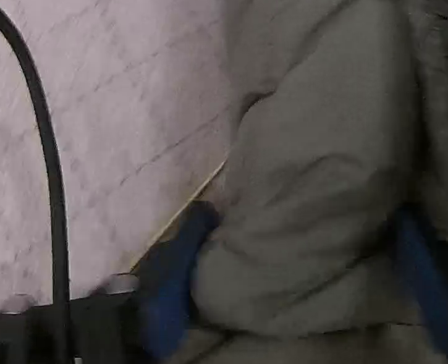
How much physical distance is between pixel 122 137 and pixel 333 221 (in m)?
0.080

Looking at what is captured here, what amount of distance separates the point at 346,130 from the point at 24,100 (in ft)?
0.377

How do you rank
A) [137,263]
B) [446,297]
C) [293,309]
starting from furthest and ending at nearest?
[137,263]
[293,309]
[446,297]

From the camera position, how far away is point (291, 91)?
0.288 ft

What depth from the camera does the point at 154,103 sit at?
136mm

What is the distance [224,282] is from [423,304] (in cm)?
4.7

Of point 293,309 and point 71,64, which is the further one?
point 71,64

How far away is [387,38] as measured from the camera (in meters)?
0.082

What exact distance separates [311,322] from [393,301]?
23mm

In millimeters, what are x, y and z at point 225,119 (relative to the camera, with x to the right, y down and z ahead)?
(0, -23, 139)

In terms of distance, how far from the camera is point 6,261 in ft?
0.370

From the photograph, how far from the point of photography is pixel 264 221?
0.286 feet

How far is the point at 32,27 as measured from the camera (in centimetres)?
13.4

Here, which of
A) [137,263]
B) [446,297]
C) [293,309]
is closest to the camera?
[446,297]

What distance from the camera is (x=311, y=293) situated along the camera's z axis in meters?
0.090

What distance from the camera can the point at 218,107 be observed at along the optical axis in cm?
14.0

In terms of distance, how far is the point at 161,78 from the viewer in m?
0.139

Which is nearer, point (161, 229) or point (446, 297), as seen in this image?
point (446, 297)

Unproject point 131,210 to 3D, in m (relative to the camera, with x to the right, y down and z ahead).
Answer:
(-0.031, 0.010, 0.126)

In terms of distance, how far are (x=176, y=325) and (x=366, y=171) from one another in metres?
0.056

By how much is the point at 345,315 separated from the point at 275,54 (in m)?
0.070

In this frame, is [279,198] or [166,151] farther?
[166,151]

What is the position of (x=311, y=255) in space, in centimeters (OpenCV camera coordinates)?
(2.0, 1.8, 8.6)
